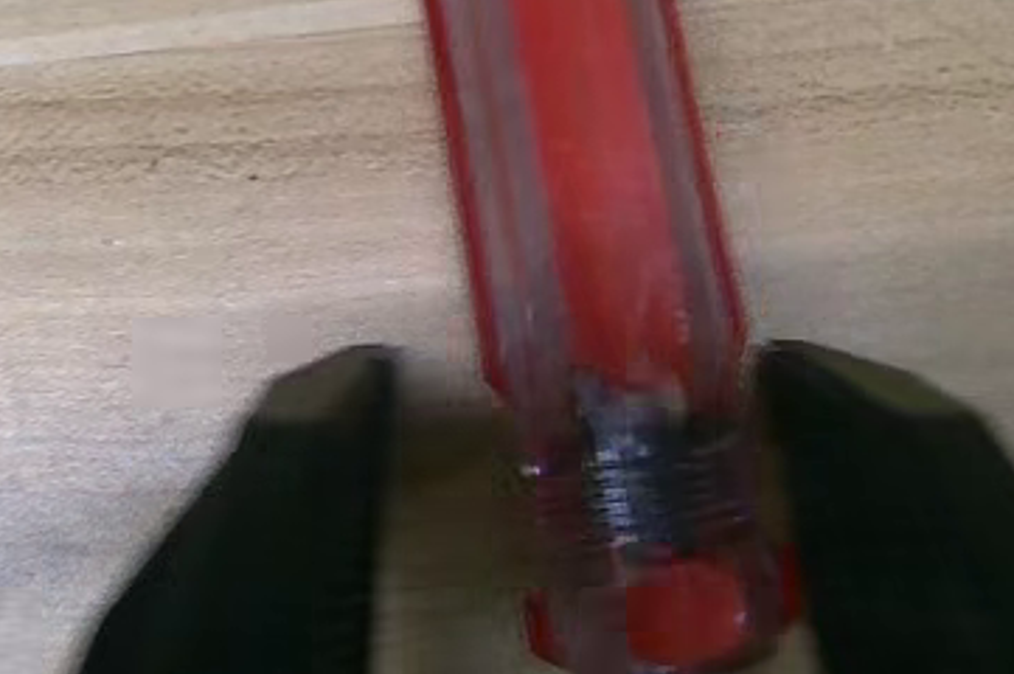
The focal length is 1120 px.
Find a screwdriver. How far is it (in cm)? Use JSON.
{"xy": [608, 299], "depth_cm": 9.4}
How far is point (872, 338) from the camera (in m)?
0.11
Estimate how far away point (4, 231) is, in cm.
11.9
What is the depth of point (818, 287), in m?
0.11
